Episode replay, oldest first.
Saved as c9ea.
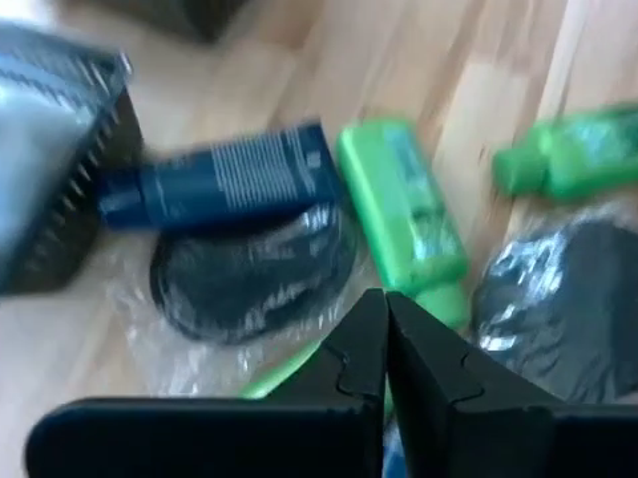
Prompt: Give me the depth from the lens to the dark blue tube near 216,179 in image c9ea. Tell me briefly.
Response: It's roughly 7.4 inches from the lens.

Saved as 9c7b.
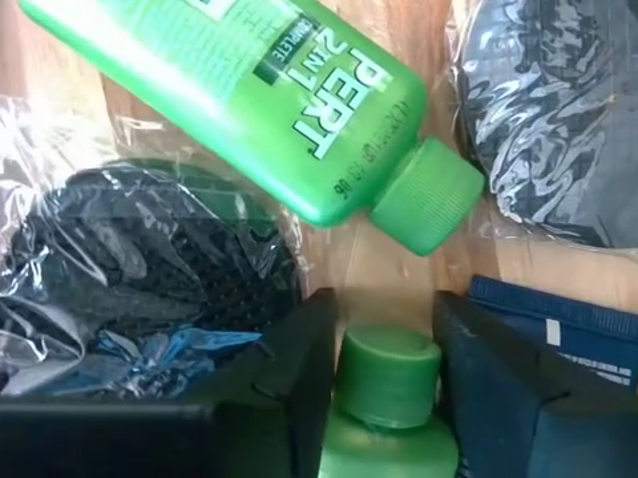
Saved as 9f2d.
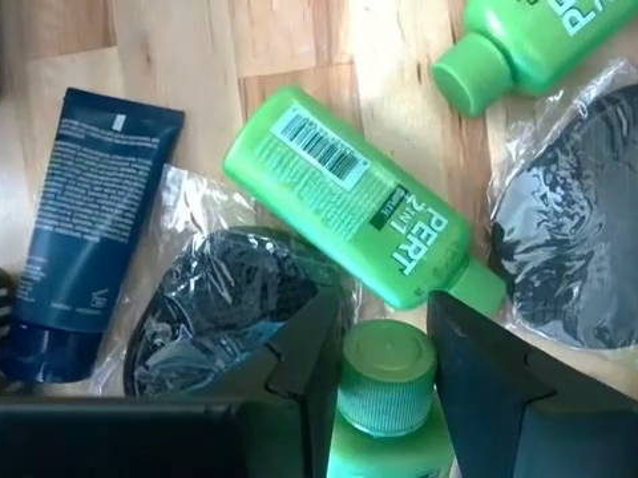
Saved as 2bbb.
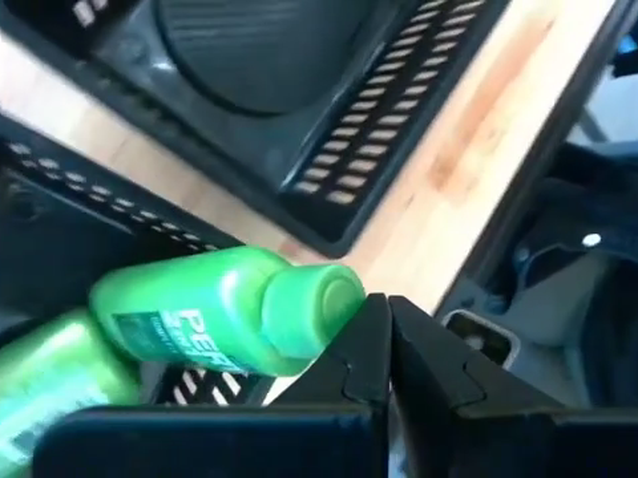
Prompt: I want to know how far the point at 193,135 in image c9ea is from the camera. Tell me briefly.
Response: I'd estimate 9.0 inches.

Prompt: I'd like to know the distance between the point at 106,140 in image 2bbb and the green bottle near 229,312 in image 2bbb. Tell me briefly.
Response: 3.8 inches or so.

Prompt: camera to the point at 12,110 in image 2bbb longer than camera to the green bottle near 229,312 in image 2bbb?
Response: yes

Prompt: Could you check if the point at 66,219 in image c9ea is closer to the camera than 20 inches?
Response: yes

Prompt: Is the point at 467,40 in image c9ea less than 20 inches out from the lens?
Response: yes

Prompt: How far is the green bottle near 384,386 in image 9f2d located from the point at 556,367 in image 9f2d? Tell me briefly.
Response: Just about 1.3 inches.

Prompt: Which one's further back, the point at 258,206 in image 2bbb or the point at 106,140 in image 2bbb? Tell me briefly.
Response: The point at 106,140 in image 2bbb lies farther out.

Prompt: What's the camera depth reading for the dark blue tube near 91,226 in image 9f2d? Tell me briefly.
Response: 6.0 inches or so.

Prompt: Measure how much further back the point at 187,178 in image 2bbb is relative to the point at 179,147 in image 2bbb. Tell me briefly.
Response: That's about 1.9 inches.

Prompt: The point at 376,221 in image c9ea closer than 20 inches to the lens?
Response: yes

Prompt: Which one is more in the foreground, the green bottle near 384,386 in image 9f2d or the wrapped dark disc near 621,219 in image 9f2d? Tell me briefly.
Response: the green bottle

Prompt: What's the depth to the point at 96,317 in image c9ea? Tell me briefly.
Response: I'd say 7.9 inches.

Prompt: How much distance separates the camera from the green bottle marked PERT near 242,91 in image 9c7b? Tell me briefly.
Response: Close to 3.1 inches.

